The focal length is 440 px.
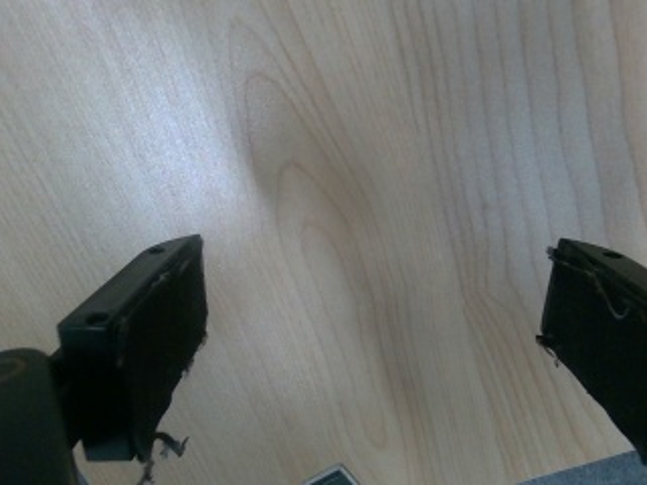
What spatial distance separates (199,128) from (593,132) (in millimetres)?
129

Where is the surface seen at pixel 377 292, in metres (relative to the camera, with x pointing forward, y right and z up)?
(0.159, 0.020, -0.018)

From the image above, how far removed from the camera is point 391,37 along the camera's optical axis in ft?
0.431

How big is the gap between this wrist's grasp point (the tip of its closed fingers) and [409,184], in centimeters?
4.8

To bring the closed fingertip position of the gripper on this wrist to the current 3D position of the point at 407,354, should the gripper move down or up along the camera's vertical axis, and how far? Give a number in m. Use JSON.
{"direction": "down", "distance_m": 0.035}

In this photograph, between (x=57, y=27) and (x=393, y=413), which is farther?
(x=393, y=413)

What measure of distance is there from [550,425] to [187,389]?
0.152 m

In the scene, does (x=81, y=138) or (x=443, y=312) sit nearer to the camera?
(x=81, y=138)

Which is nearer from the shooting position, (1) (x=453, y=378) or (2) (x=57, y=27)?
(2) (x=57, y=27)

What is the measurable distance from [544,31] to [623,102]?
0.120ft

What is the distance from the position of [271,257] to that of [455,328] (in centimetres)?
7.5

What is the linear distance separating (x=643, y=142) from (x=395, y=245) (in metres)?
0.090

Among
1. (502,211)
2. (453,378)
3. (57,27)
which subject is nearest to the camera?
(57,27)

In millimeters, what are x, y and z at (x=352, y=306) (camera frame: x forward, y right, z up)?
(161, 11, -23)

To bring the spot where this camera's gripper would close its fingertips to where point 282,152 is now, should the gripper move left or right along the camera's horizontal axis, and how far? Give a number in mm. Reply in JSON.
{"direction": "left", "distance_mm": 24}

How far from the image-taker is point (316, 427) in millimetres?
177

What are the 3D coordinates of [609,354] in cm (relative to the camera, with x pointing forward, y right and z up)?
(8.1, 5.4, -2.1)

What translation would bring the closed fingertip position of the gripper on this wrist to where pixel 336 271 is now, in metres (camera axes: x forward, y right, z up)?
(0.044, -0.006, -0.002)

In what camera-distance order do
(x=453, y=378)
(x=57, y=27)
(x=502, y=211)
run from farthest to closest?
(x=453, y=378) > (x=502, y=211) > (x=57, y=27)

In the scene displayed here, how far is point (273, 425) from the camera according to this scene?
6.92 inches

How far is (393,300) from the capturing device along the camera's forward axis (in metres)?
0.161

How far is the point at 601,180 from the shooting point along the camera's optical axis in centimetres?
14.9

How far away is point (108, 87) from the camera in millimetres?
133

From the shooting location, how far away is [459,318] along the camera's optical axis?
0.165 meters

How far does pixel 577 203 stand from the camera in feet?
0.498

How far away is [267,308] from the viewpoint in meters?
0.159
